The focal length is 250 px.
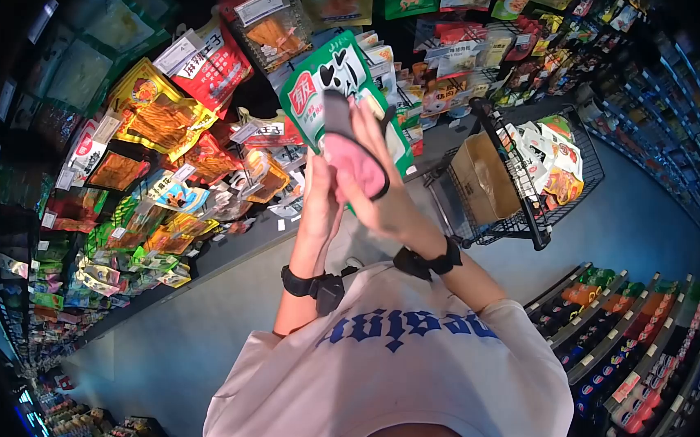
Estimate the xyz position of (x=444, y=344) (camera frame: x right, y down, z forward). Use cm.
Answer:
(10.4, 13.8, 23.7)

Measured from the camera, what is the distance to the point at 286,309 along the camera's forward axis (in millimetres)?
364

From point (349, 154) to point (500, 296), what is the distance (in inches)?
13.68

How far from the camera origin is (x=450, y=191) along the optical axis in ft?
5.02

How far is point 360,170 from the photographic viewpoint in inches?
10.85

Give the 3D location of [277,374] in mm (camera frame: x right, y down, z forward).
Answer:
(-85, 178, 241)

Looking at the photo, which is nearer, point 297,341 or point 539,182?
point 297,341

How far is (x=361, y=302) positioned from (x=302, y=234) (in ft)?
0.54

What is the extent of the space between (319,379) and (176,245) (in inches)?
47.69

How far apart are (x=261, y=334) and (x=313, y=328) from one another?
87 mm

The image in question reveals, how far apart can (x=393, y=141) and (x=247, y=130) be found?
14.33 inches

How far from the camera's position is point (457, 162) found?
886 millimetres

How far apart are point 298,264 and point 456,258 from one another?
0.732ft

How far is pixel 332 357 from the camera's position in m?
0.26

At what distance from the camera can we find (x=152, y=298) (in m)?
1.59

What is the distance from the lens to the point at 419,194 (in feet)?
5.04

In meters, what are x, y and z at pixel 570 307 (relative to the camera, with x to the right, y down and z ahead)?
(1.255, 0.497, 0.941)

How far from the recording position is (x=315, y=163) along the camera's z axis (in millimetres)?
226

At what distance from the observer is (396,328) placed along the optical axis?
0.29 m
